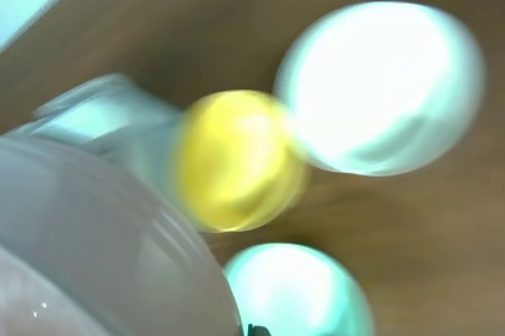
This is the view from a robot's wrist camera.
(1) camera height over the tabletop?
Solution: ~33.0 centimetres
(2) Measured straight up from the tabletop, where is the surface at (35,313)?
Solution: ~26.0 centimetres
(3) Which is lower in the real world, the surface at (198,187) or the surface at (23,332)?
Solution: the surface at (198,187)
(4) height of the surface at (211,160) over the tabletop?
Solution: ~2.4 centimetres
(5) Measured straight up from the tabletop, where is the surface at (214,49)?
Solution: ~0.0 centimetres
